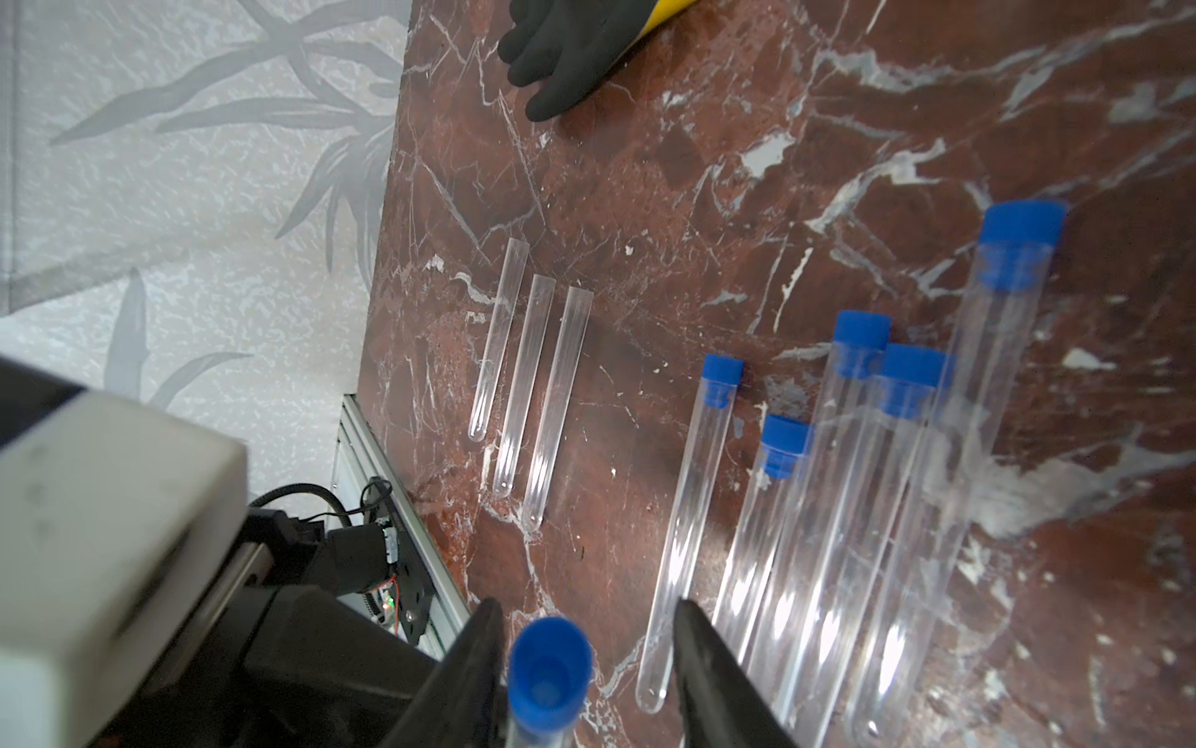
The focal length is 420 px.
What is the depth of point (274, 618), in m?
0.103
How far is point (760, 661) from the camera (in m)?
0.165
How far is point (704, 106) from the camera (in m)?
0.199
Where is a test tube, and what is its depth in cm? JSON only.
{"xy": [720, 369], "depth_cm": 17.3}
